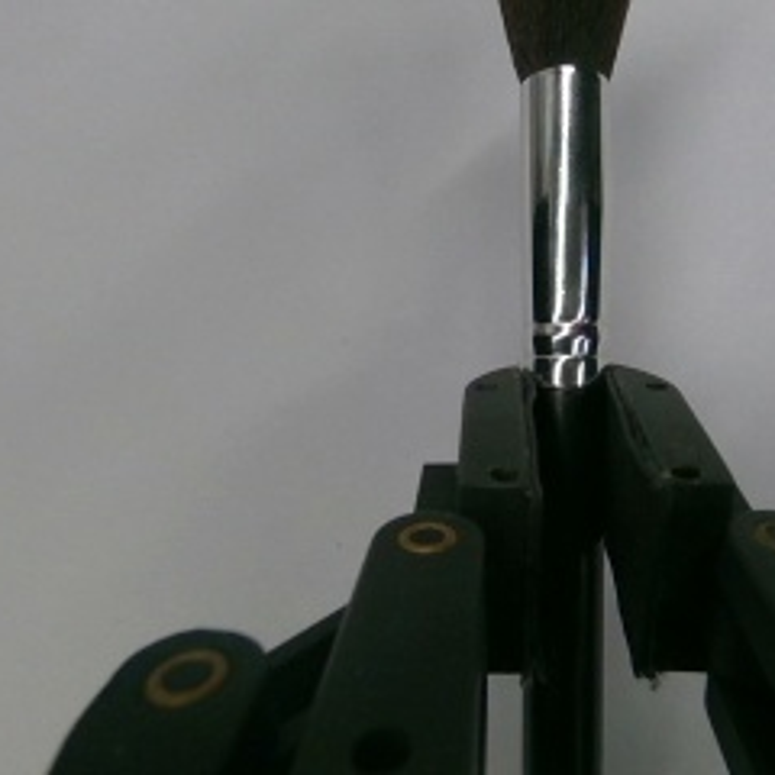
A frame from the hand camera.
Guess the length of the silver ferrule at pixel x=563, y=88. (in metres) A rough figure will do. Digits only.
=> 0.04
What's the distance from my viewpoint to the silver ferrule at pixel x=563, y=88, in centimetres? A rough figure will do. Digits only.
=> 9
